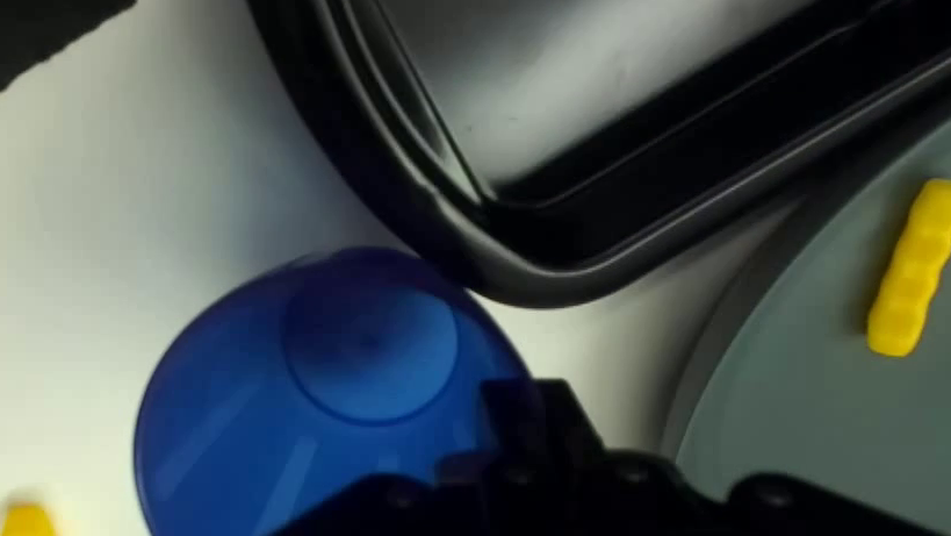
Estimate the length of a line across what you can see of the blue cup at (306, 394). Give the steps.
True size ≈ 7.2 cm
Edge pixels: (134, 466), (490, 318)
Size in pixels = √((490 − 134)² + (466 − 318)²) = 386 px
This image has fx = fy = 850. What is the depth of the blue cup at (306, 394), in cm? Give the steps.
Depth = focal length × true size ÷ size in pixels = 850 × 7.2 ÷ 386 = 15.9 cm
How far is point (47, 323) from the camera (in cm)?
21.8
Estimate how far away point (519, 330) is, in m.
0.250
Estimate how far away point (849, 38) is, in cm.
21.2
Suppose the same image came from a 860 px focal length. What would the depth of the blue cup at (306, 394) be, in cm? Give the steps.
Depth = focal length × true size ÷ size in pixels = 860 × 7.2 ÷ 386 = 16.0 cm
